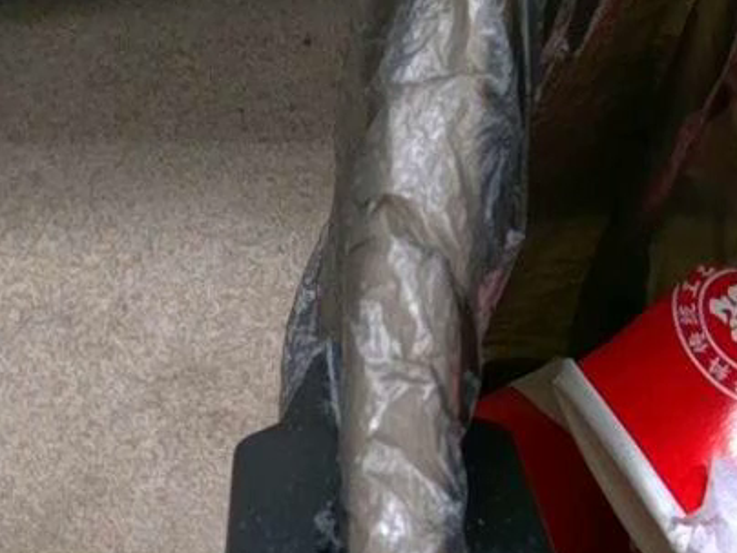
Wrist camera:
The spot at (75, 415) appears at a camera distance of 53 cm.
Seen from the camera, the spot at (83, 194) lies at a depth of 62 cm.
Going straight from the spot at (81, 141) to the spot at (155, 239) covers 10 cm.
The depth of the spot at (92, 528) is 49 cm.
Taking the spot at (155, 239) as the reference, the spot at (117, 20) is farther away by 11 cm.
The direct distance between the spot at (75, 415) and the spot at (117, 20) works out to 28 cm.
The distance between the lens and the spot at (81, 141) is 64 cm.
